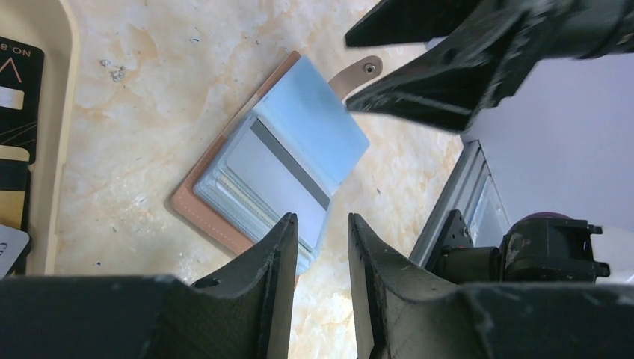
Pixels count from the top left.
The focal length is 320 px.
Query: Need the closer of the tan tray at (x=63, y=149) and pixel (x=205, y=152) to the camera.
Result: the tan tray at (x=63, y=149)
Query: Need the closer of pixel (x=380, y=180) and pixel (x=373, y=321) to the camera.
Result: pixel (x=373, y=321)
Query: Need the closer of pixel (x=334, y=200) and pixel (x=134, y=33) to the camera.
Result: pixel (x=134, y=33)
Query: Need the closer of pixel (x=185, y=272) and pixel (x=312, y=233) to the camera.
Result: pixel (x=185, y=272)
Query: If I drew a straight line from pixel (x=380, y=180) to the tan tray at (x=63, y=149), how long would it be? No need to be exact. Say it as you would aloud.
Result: twenty-seven centimetres
